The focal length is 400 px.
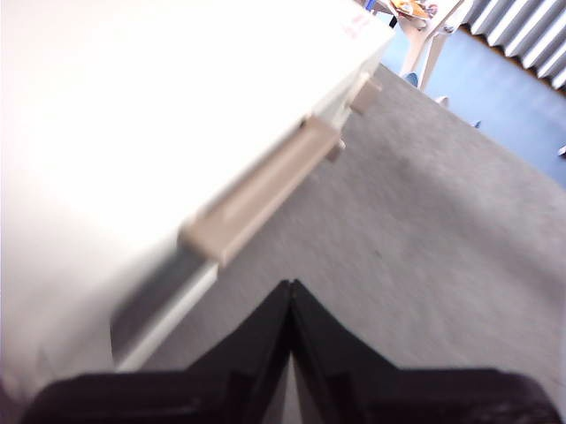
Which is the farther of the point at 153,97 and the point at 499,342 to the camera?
the point at 499,342

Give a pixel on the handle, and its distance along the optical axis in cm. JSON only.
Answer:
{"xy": [261, 193], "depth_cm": 22.8}

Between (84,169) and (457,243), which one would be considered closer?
(84,169)

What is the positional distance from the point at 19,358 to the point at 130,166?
92mm

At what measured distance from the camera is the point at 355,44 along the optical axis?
0.325 meters

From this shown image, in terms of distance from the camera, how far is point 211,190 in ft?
0.675

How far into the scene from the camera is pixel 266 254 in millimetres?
431

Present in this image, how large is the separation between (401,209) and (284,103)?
0.327 m

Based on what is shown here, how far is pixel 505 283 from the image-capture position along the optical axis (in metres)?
0.523

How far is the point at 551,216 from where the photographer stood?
0.639 meters

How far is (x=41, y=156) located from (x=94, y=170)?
0.89 inches

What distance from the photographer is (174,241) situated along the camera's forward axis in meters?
0.204

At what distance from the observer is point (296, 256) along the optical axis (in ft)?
1.452

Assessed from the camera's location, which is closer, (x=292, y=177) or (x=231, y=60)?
(x=292, y=177)

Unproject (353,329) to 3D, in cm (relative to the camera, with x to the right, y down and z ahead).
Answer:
(6.6, 12.1, 41.6)

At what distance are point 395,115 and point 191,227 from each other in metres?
0.530

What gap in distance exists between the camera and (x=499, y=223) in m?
0.587

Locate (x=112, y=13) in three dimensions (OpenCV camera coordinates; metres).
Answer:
(-0.109, -0.123, 0.249)
